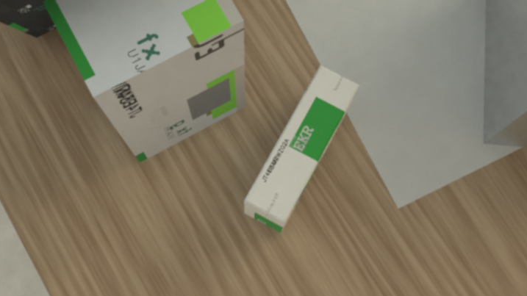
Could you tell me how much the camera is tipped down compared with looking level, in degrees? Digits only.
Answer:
75
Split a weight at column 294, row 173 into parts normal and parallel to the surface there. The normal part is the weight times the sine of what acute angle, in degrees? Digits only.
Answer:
90
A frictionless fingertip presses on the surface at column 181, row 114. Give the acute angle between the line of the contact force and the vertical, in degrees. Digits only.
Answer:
90
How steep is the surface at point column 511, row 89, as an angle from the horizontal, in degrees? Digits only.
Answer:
90
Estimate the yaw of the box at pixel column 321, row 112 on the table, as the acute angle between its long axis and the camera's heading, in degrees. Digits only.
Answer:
24
